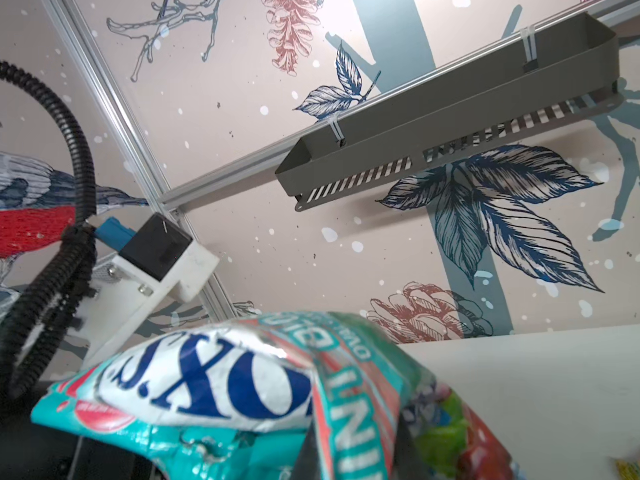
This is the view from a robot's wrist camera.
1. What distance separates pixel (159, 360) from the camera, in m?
0.096 metres or so.
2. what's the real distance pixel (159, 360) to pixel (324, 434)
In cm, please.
Around 5.0 centimetres, point to point.
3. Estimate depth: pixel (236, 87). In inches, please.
Depth: 25.1 inches.
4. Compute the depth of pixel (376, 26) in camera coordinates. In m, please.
I'd say 0.495 metres.
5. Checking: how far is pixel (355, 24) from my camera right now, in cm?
50.9 centimetres, roughly.
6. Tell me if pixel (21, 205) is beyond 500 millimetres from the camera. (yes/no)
yes
